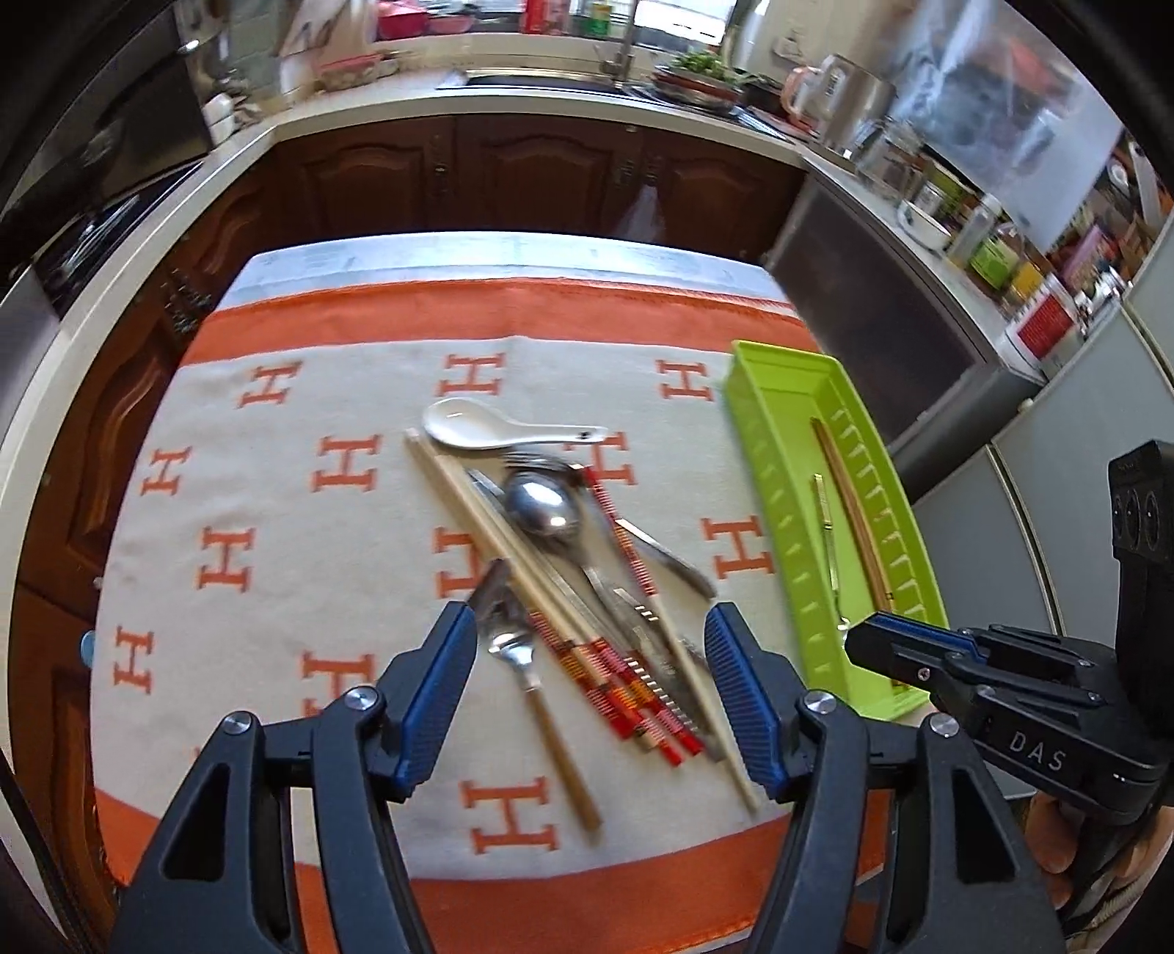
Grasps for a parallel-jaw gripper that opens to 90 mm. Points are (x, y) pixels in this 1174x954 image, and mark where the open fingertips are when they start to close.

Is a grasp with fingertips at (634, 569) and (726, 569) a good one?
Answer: No

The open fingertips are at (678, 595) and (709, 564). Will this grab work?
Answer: Yes

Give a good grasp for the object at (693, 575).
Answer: [[659, 576], [682, 547]]

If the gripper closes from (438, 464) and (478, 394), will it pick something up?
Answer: Yes

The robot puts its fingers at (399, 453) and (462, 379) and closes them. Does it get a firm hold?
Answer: No

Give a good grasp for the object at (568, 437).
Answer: [[489, 467], [522, 415]]

